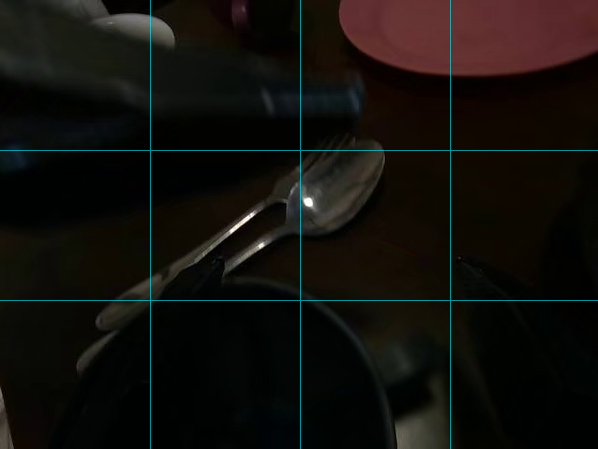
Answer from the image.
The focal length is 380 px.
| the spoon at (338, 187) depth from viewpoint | 220mm |
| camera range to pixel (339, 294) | 192mm |
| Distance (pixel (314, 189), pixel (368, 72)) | 114mm |
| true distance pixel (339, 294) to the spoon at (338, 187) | 63mm |
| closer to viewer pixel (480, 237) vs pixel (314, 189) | Pixel (480, 237) |
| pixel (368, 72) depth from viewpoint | 281mm |
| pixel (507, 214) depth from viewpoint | 188mm |
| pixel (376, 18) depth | 302mm |
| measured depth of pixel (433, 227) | 196mm |
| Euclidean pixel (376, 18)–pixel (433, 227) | 196mm |
